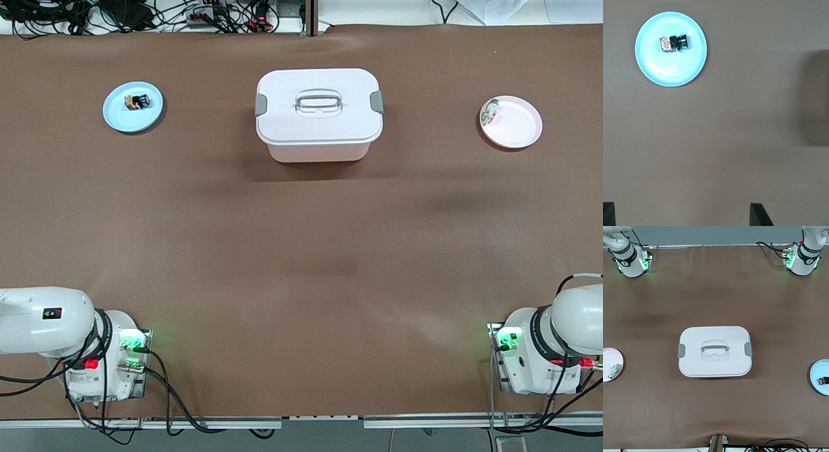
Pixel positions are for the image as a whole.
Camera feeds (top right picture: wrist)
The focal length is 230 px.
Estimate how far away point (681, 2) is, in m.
0.582
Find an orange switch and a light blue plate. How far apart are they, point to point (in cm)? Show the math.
Orange switch: at (674, 42), depth ~ 57.7 cm
Light blue plate: at (677, 67), depth ~ 60.5 cm
Gap across the image ~ 5.6 cm
Depth gap = 60.5 - 57.7 = 2.8 cm
Total distance = sqrt(gap across the image**2 + depth gap**2) = sqrt(5.6**2 + 2.8**2) = 6.3 cm
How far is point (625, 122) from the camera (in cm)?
64.0
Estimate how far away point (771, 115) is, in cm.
62.4
